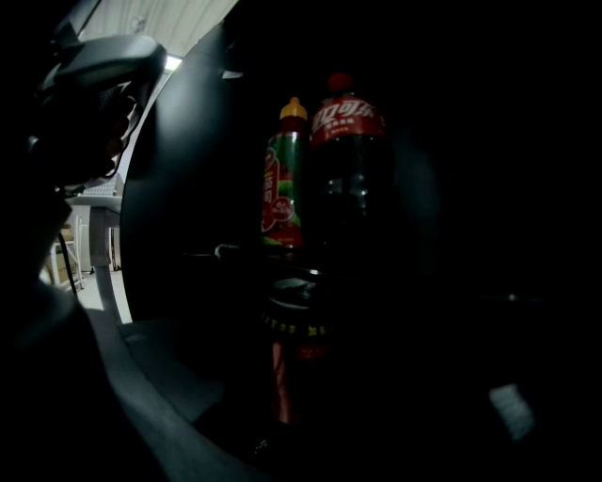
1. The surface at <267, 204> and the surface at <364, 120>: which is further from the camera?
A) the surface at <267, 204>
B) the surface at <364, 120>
A)
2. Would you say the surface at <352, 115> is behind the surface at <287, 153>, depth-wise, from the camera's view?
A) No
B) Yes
A)
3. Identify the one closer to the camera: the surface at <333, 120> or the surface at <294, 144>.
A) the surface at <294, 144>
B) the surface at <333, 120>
B)
